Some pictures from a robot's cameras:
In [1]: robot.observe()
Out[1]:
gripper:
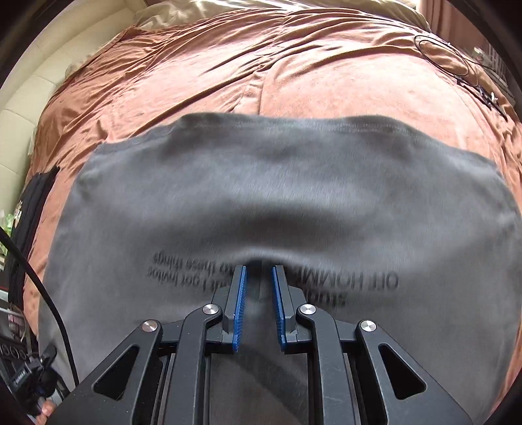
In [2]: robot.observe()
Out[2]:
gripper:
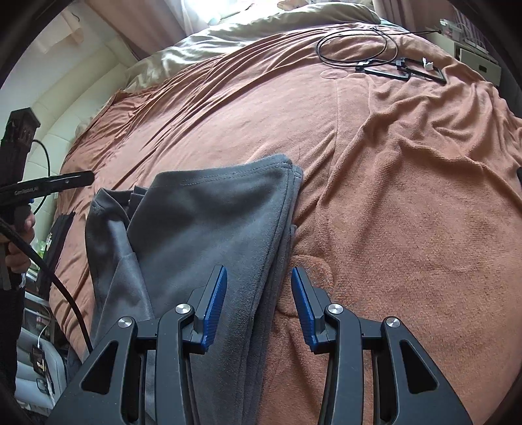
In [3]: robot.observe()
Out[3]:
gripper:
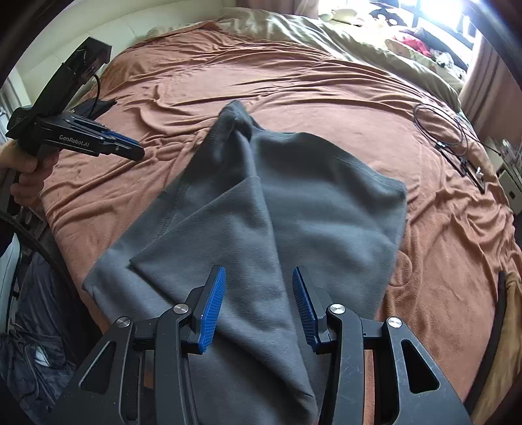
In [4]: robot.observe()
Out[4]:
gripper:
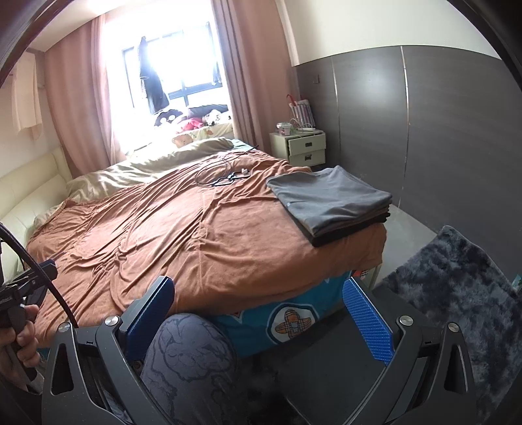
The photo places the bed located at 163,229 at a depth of 0.602 m.
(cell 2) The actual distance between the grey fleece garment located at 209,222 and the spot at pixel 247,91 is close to 0.336 m.
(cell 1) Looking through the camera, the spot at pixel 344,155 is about 0.136 m away.
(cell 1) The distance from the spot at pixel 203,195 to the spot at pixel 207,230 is 0.027 m.
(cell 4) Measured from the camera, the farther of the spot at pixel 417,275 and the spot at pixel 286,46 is the spot at pixel 286,46.
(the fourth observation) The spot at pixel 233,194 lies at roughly 0.747 m from the camera.
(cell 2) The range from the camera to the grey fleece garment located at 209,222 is 0.182 m.
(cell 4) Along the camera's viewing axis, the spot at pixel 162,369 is 0.230 m out.
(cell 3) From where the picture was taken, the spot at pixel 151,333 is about 0.063 m away.
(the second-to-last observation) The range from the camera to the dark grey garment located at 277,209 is 0.194 m.
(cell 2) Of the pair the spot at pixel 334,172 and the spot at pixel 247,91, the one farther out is the spot at pixel 247,91.
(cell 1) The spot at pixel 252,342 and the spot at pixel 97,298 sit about 0.139 m from each other.
